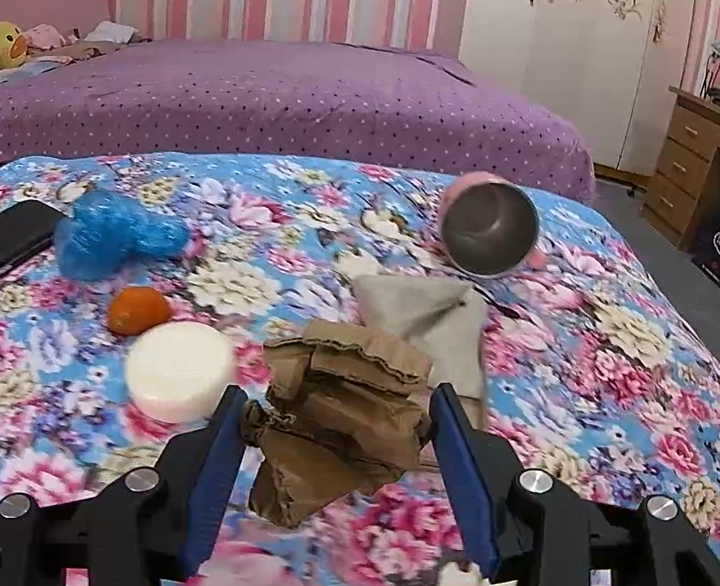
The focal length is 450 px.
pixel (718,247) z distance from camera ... 155 cm
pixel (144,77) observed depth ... 102 cm
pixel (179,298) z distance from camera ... 28 cm
